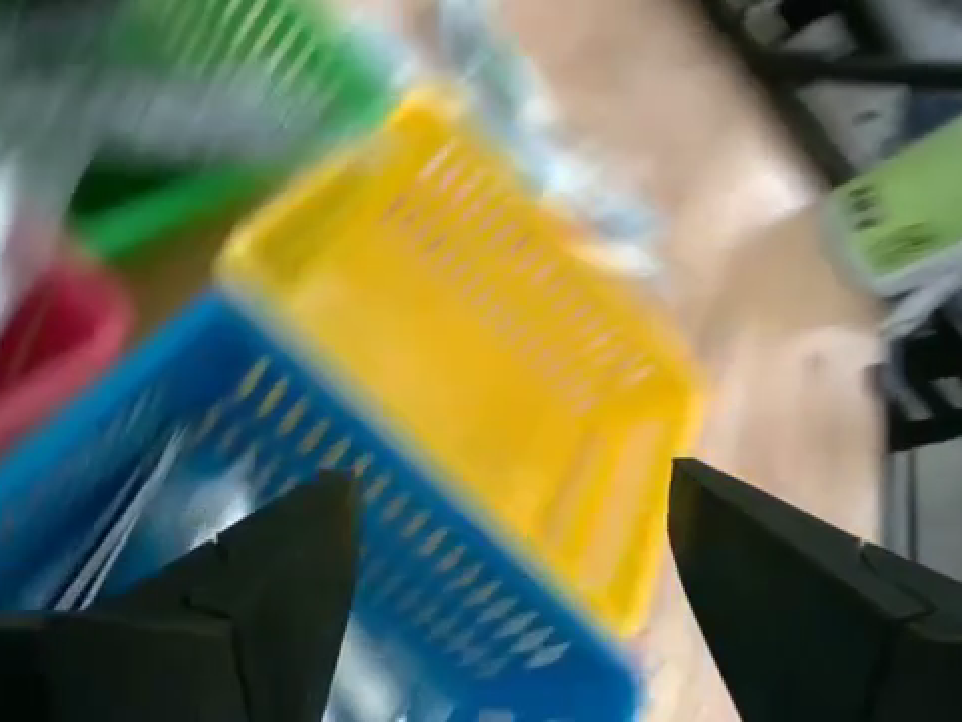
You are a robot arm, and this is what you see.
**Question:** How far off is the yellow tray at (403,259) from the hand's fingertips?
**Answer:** Around 158 mm

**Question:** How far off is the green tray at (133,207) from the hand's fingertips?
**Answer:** Around 100 mm

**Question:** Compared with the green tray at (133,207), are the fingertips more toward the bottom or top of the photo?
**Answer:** Bottom

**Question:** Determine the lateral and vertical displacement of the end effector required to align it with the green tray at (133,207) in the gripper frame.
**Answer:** Left by 79 mm, up by 40 mm

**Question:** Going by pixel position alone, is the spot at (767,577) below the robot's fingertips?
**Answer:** Yes

